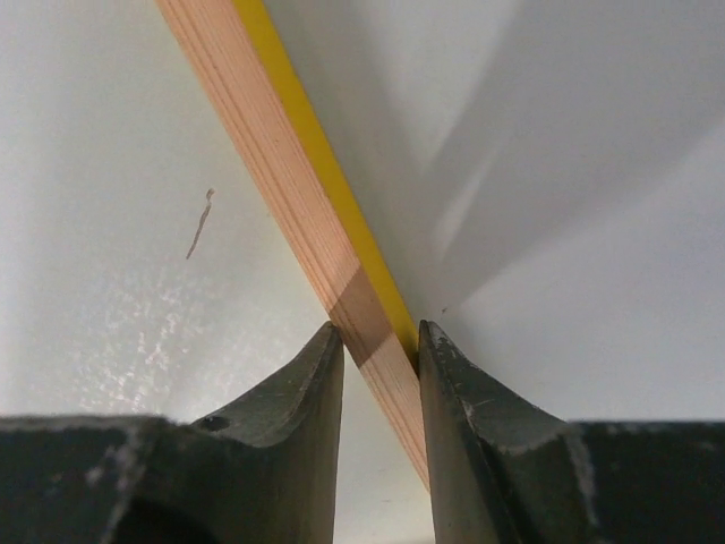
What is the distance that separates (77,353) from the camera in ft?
0.587

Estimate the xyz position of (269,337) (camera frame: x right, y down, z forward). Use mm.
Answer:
(-31, 22, 166)

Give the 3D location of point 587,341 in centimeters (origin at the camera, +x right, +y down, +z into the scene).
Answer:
(7.2, 2.2, 15.2)

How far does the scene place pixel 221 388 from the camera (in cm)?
18.0

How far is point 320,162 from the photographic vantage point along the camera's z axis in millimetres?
122

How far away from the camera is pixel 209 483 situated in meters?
0.042

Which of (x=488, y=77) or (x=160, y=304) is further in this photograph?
(x=160, y=304)

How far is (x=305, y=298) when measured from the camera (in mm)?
156

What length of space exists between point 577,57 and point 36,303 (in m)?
0.182

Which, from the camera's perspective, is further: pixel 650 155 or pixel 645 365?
pixel 645 365

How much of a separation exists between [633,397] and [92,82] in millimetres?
189

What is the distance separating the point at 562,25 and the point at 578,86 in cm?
1.5

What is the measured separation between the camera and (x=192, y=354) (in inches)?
6.81

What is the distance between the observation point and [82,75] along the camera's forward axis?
0.130 metres

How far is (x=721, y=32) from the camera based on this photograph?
0.350 ft

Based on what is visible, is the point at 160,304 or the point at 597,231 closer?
the point at 597,231

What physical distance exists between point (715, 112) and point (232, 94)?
0.117 m
